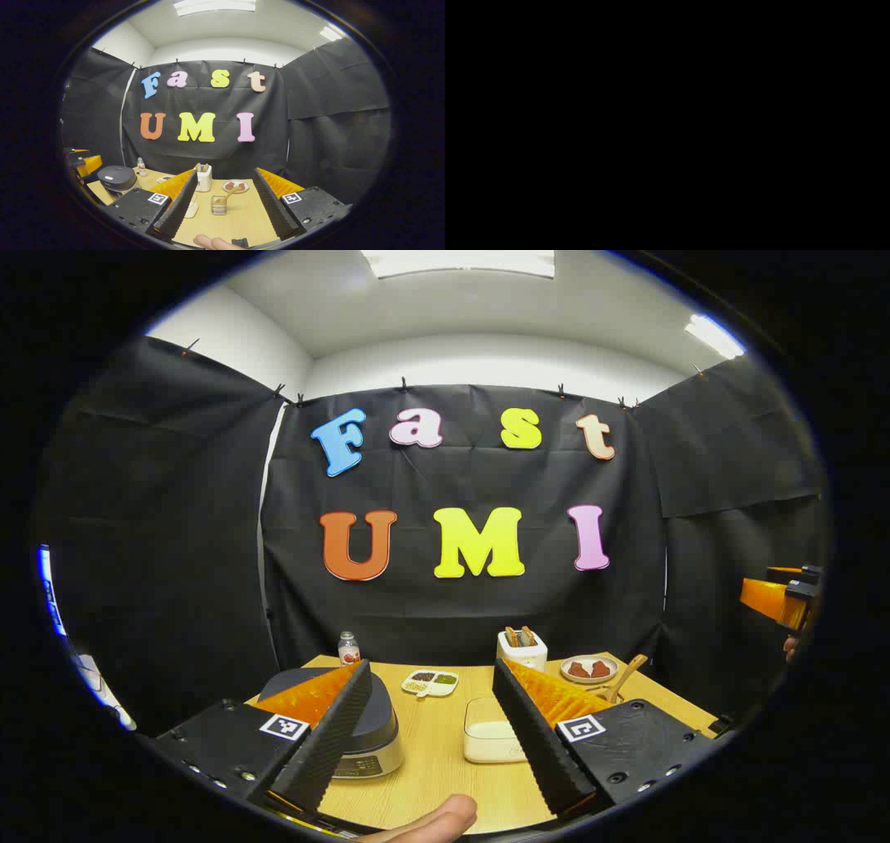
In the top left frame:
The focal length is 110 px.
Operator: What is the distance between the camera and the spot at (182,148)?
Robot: Somewhere near 1016 millimeters.
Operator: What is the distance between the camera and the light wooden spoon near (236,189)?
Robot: Somewhere near 438 millimeters.
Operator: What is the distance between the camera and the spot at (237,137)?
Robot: Somewhere near 1044 millimeters.
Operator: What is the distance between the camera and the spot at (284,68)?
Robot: Somewhere near 1107 millimeters.
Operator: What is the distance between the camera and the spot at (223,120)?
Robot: Somewhere near 1083 millimeters.
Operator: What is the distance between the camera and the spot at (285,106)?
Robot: Somewhere near 1095 millimeters.
